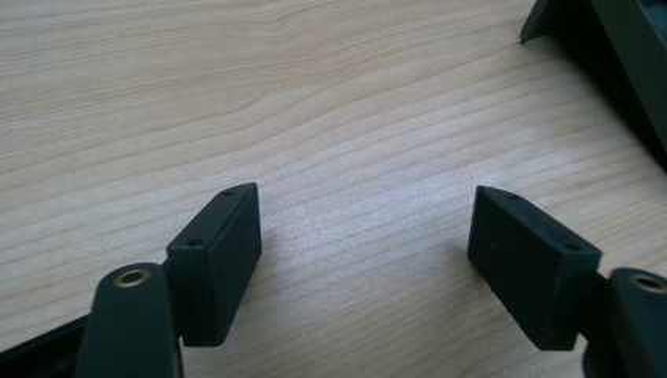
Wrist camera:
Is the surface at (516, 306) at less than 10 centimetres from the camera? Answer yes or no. yes
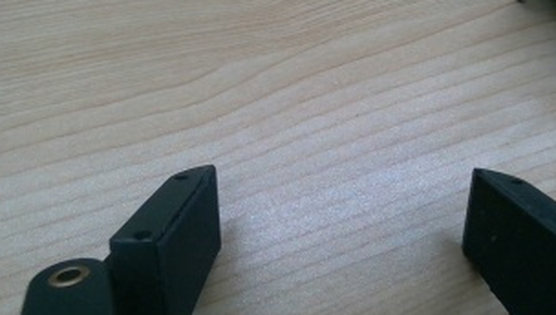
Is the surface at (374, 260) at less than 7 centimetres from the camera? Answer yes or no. no
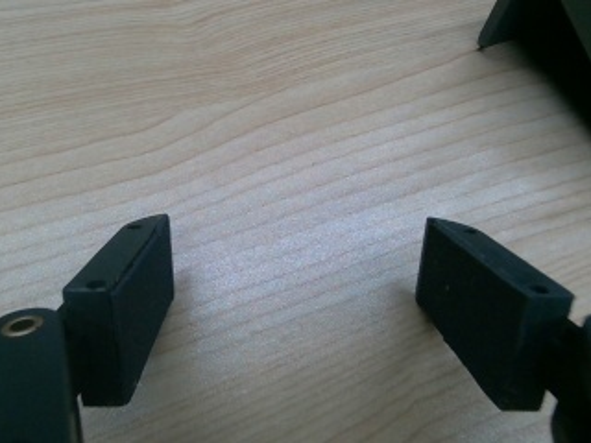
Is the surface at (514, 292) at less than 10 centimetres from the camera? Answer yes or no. yes
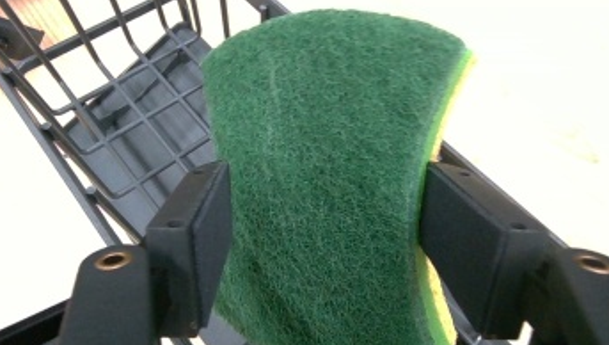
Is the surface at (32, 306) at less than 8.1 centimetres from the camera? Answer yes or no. no
